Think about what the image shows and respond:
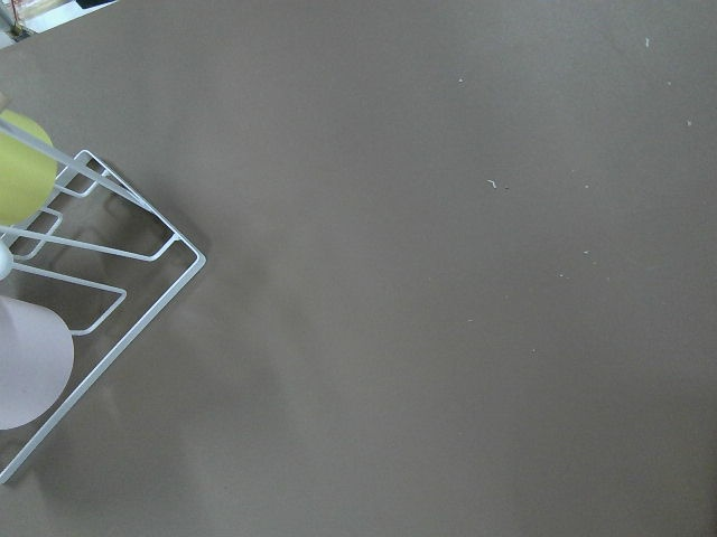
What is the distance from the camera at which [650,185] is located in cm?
38.6

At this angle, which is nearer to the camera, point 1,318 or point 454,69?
point 1,318

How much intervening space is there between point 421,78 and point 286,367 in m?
0.247

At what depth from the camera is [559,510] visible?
0.358m

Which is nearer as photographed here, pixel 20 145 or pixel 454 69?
pixel 20 145

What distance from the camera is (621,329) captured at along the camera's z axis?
1.223 feet

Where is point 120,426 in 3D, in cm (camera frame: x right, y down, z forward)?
(-17.7, 11.5, 38.5)

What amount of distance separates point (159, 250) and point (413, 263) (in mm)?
195

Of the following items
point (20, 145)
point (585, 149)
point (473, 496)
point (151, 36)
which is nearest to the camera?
point (20, 145)

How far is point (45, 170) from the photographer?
12.75 inches

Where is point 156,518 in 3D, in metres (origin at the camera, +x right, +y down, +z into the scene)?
(-0.146, 0.178, 0.374)

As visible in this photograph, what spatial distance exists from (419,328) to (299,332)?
89 mm

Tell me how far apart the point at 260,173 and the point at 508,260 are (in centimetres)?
20.0

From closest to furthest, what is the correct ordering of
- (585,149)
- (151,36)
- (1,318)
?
(1,318) < (585,149) < (151,36)

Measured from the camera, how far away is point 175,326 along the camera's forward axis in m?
0.394

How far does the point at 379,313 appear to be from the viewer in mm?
385

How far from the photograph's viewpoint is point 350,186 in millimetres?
401

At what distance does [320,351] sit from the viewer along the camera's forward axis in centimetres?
38.4

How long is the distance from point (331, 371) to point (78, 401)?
0.191 meters

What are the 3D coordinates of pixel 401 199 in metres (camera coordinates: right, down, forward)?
(0.032, -0.055, 0.397)

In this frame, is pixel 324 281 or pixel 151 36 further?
pixel 151 36

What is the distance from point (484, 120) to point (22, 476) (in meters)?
0.438

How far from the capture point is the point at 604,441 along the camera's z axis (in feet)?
1.190
